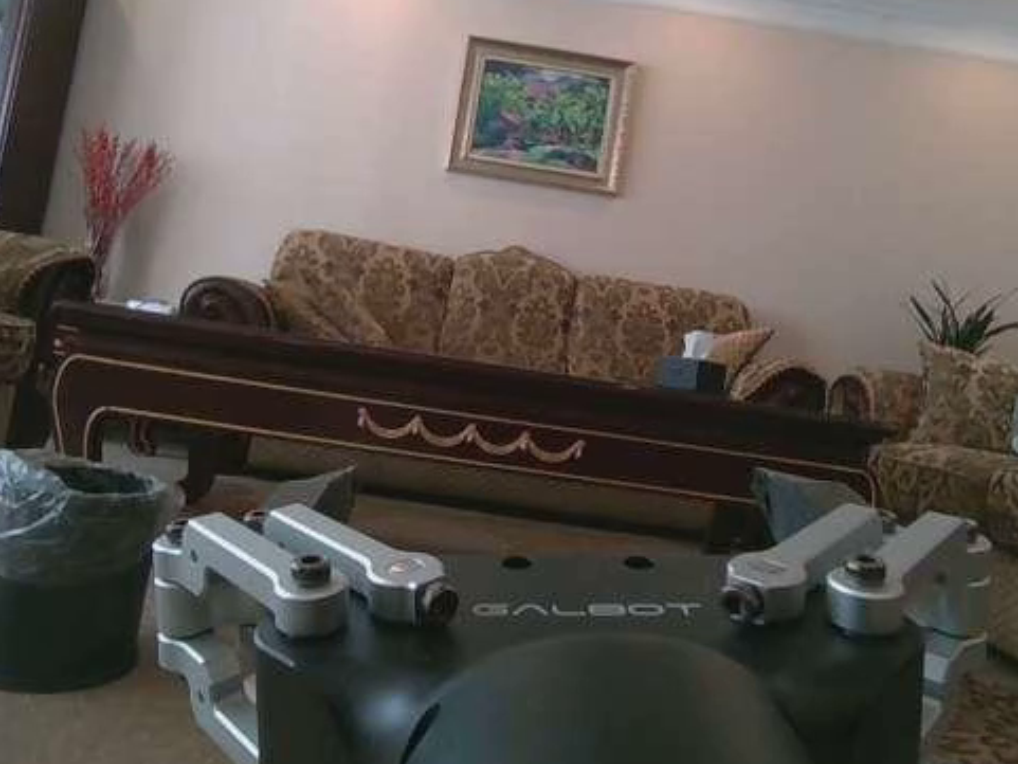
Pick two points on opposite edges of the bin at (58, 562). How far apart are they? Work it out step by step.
Real span ≈ 32.5 cm
Opposite edges: (27, 691), (83, 461)
Span in pixels = sqrt((83 - 27)^2 + (691 - 461)^2) = 237 px
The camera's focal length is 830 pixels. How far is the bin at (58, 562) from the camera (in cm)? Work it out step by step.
Distance = focal length * real span / span in pixels = 830 * 32.5 / 237 = 113.8 cm
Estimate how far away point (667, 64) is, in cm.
386.6
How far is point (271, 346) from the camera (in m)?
1.562
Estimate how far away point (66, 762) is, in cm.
91.8
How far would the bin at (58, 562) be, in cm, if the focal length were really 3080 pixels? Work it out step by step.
Distance = focal length * real span / span in pixels = 3080 * 32.5 / 237 = 422.4 cm
